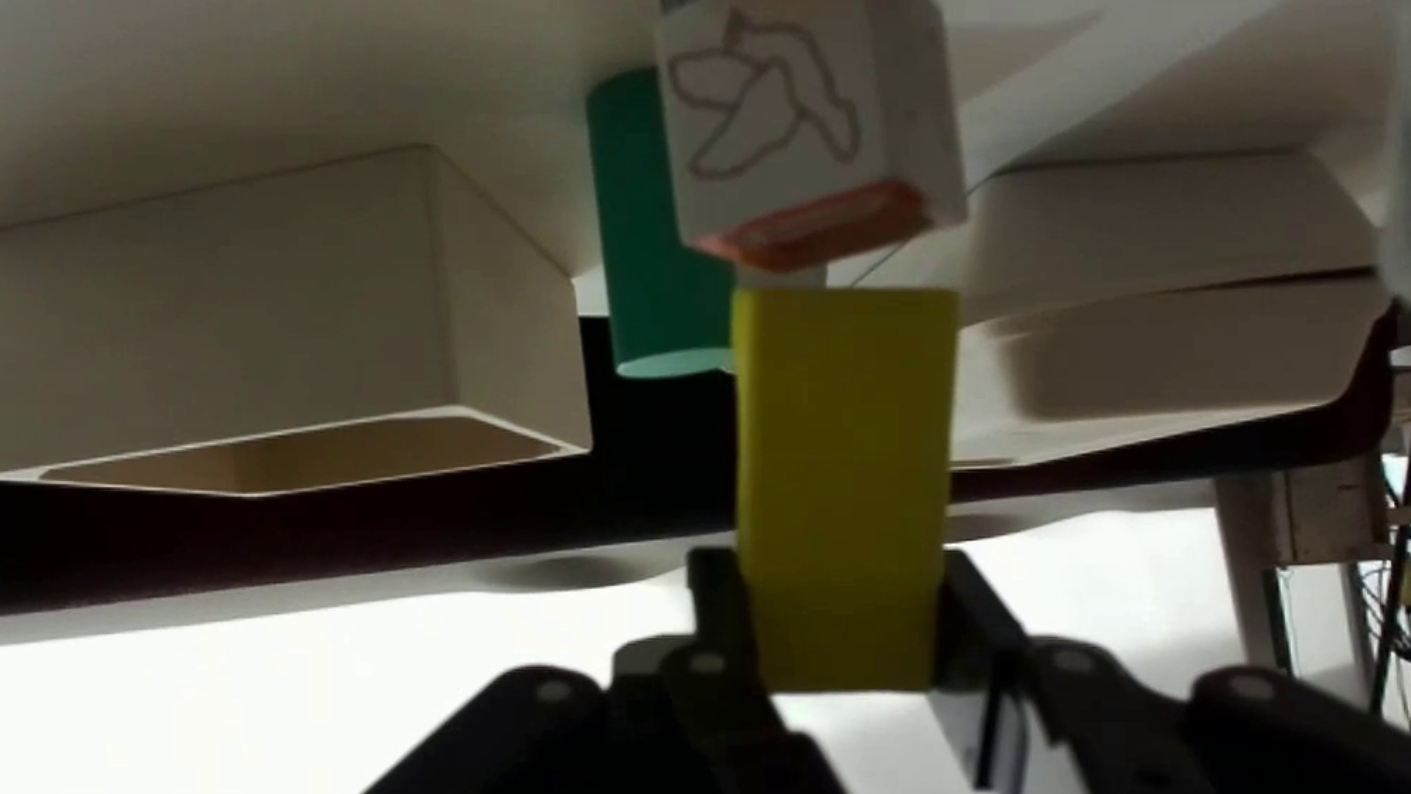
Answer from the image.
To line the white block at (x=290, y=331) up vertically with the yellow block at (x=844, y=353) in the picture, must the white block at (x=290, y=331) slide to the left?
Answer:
no
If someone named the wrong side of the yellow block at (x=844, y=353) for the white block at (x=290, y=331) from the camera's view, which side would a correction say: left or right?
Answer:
left
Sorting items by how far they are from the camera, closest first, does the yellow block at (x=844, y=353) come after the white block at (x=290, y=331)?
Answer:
no
